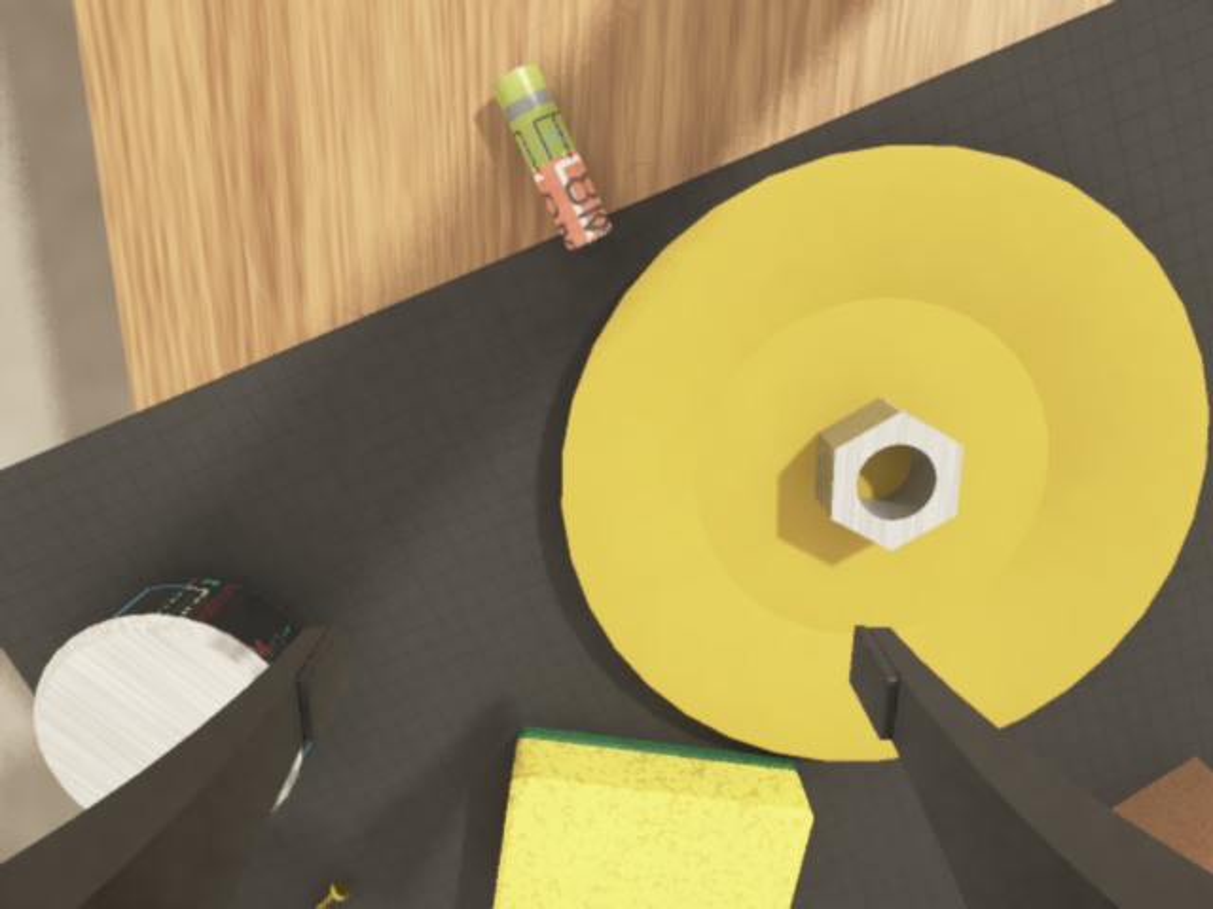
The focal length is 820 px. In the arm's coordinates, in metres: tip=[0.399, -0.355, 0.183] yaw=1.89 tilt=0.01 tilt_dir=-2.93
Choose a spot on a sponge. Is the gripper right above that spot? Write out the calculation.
Sponge: pixel (649, 826)
Spot straight below the gripper: (598, 469)
Error right in the image: about 0.017 m
Error up in the image: about -0.120 m
Image right, in the arm's axes = (cos(yaw), sin(yaw)) = (cos(1.89), sin(1.89)) = (-0.314, 0.949)
Image up, in the arm's axes = (-sin(yaw), cos(yaw)) = (-0.949, -0.314)
Move = error right * image right + error up * image up = 0.017 * (-0.314, 0.949) + (-0.120) * (-0.949, -0.314) = (0.109, 0.054) m
Target = tip + move = (0.399, -0.355) + (0.109, 0.054) = (0.508, -0.301) m
Length of the move = sqrt(0.109^2 + 0.054^2) = 0.122 m
Lined up (within 0.02 m)? 0.122 >= 0.02, so no
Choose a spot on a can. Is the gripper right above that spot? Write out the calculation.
Can: pixel (152, 678)
Spot straight below the gripper: (598, 469)
Error right in the image: about -0.137 m
Error up in the image: about -0.062 m
Image right, in the arm's axes = (cos(yaw), sin(yaw)) = (cos(1.89), sin(1.89)) = (-0.314, 0.949)
Image up, in the arm's axes = (-sin(yaw), cos(yaw)) = (-0.949, -0.314)
Move = error right * image right + error up * image up = -0.137 * (-0.314, 0.949) + (-0.062) * (-0.949, -0.314) = (0.102, -0.111) m
Target = tip + move = (0.399, -0.355) + (0.102, -0.111) = (0.501, -0.466) m
Length of the move = sqrt(0.102^2 + (-0.111)^2) = 0.151 m
Lined up (within 0.02 m)? 0.151 >= 0.02, so no
